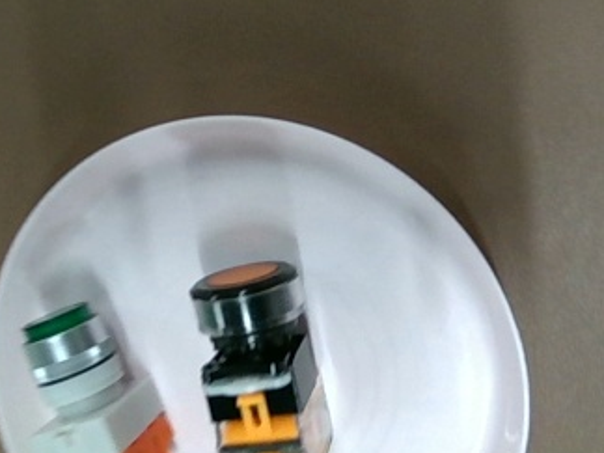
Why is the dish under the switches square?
The dish isn't square; it has a rounded edge.
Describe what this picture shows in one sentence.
Two push-button switches, one with a green top and one with an orange top, lie on a round white plate on a brown surface.
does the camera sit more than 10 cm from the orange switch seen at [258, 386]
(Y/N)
Y.
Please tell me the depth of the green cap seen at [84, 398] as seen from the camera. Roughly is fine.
24 cm.
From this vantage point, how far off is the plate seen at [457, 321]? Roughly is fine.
23 cm.
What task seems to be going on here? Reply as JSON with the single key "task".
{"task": "picking up or placing push-button switches on a plate"}
